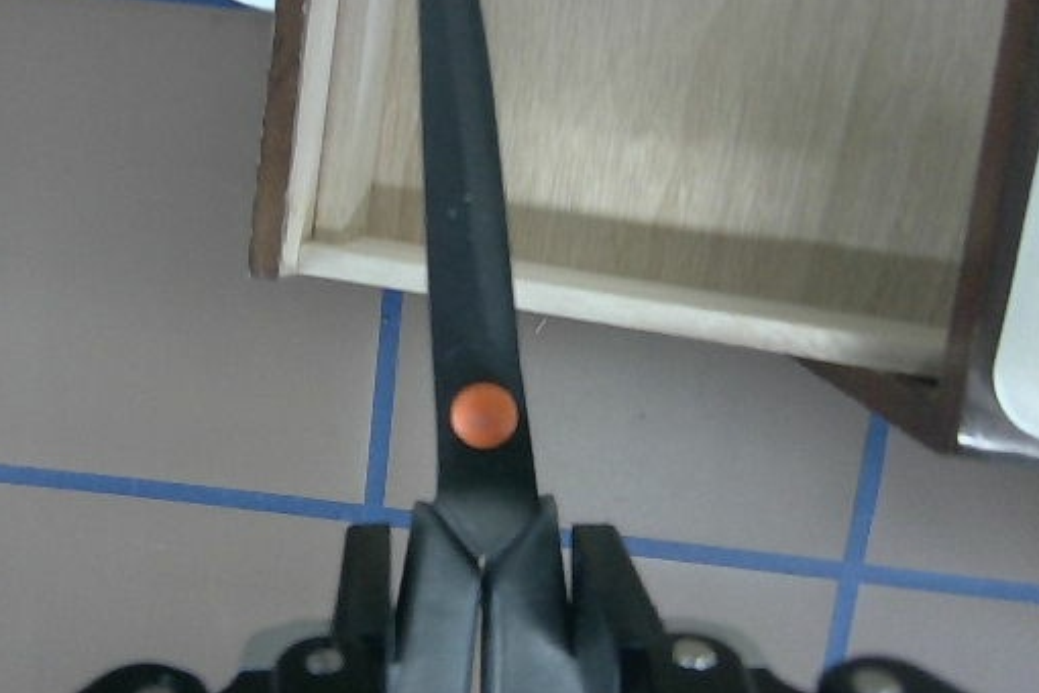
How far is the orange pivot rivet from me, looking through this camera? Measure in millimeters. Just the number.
147

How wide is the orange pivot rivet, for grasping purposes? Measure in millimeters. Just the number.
11

